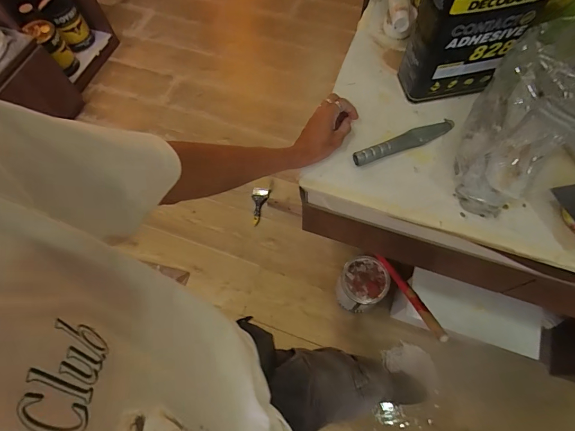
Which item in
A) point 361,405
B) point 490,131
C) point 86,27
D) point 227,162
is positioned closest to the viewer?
point 227,162

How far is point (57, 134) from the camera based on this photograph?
0.762ft

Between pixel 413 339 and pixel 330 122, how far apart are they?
3.411 feet

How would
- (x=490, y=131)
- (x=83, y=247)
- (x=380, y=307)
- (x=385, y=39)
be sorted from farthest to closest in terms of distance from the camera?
1. (x=380, y=307)
2. (x=385, y=39)
3. (x=490, y=131)
4. (x=83, y=247)

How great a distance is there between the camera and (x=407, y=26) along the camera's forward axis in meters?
0.693

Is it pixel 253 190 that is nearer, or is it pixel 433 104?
pixel 433 104

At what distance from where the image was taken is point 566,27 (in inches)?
20.91

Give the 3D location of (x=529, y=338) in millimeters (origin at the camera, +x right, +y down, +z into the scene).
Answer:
(646, 329, 918)

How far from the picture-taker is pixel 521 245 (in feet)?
1.768

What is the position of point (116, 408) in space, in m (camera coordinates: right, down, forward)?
(-0.100, 0.112, 0.200)

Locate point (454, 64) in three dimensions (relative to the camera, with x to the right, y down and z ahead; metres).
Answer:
(0.288, -0.261, 0.594)

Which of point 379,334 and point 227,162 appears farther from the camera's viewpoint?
point 379,334

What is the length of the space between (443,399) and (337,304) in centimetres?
50.3

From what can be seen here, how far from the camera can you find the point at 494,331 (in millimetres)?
953

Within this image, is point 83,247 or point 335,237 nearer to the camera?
point 83,247

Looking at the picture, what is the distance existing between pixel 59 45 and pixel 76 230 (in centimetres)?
188.8

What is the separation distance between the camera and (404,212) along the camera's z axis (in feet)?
1.880

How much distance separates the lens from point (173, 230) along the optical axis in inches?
56.04

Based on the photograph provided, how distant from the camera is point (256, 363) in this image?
16.42 inches

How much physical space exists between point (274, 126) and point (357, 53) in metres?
1.109

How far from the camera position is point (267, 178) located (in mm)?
1520

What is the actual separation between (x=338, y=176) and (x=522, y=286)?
0.433 metres

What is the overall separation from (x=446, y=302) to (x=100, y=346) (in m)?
0.969
